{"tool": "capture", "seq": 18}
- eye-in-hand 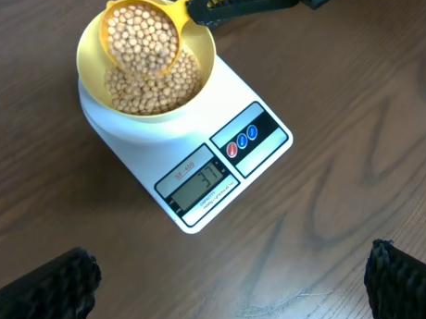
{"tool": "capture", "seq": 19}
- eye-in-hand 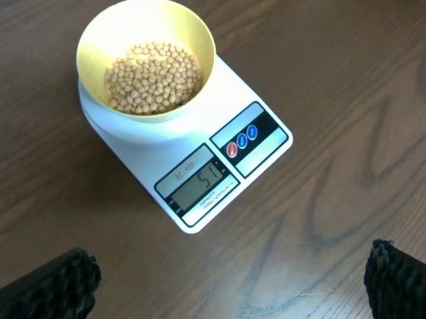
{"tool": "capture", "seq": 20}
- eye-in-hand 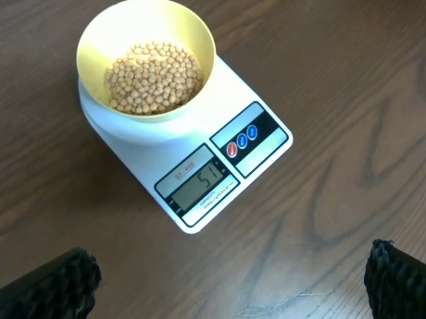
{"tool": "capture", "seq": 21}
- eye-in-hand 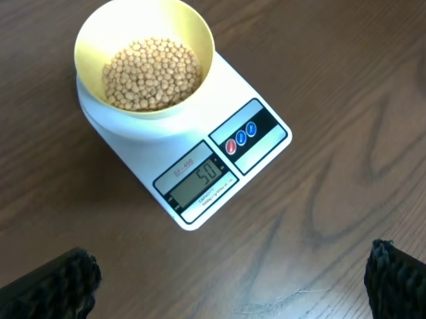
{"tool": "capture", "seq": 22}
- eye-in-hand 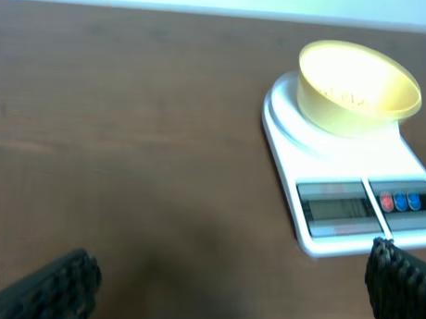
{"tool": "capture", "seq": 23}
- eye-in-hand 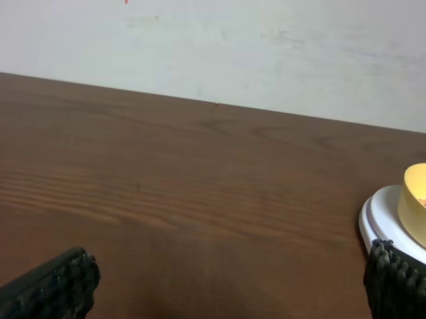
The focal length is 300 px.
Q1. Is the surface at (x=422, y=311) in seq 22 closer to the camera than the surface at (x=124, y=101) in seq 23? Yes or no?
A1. Yes.

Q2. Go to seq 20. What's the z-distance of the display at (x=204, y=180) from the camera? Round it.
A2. Roughly 12 inches.

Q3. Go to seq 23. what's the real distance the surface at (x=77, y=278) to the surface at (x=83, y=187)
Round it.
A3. Roughly 12 inches.

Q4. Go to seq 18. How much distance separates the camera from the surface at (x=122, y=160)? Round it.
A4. Roughly 12 inches.

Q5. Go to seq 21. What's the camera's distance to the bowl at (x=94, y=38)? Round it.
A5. Roughly 11 inches.

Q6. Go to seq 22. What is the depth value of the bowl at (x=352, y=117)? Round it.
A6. Roughly 10 inches.

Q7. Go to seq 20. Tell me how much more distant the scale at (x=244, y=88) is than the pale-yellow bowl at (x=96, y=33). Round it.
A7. Roughly 2 inches.

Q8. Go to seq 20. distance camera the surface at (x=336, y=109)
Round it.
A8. Roughly 14 inches.

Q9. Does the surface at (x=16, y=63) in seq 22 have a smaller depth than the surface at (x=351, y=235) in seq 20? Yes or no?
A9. No.

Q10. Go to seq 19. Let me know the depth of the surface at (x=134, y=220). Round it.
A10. Roughly 12 inches.

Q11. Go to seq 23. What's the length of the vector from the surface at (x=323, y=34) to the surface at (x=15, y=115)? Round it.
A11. Roughly 21 inches.

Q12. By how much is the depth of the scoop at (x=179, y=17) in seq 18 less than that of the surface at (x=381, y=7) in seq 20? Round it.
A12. 6 inches.

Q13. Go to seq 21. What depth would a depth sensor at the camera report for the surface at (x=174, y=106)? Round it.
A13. Roughly 10 inches.

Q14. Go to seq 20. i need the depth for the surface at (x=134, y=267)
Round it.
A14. Roughly 12 inches.

